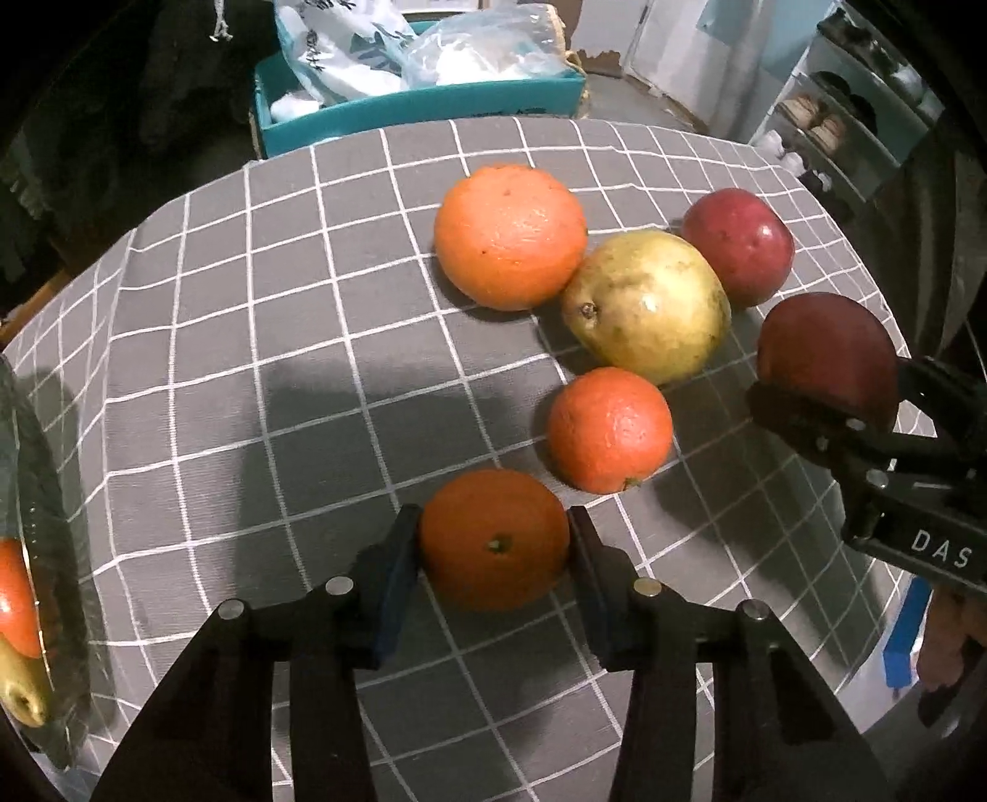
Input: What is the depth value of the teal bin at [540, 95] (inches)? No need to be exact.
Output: 12 inches.
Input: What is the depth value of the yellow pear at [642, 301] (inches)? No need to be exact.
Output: 5 inches.
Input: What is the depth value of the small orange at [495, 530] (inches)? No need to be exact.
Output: 4 inches.
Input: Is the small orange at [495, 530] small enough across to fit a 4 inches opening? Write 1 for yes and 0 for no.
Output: 1
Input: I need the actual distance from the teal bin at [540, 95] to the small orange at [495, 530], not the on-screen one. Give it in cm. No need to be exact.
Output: 43 centimetres.
